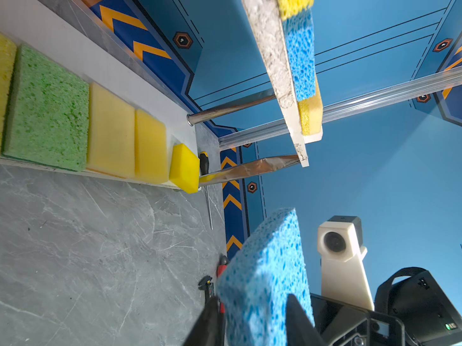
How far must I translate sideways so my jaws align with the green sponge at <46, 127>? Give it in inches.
left: 9 in
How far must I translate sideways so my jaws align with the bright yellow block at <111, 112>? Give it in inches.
left: 8 in
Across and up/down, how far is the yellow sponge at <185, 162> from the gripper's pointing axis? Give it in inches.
left: 6 in, then down: 3 in
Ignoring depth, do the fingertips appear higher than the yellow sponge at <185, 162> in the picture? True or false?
false
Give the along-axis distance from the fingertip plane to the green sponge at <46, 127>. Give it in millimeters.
176 mm
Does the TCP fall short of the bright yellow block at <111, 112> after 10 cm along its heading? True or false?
true
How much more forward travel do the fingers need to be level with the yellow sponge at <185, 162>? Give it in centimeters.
38 cm
